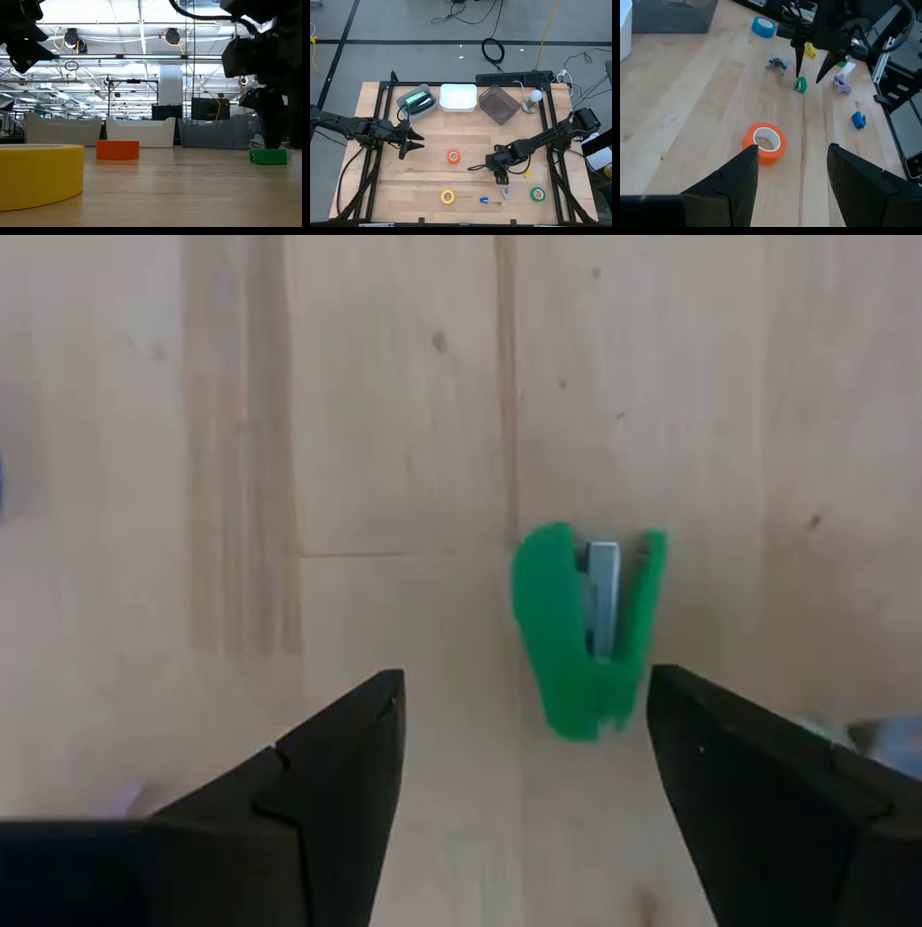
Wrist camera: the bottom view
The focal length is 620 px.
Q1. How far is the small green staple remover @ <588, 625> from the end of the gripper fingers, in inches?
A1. 0.7 inches.

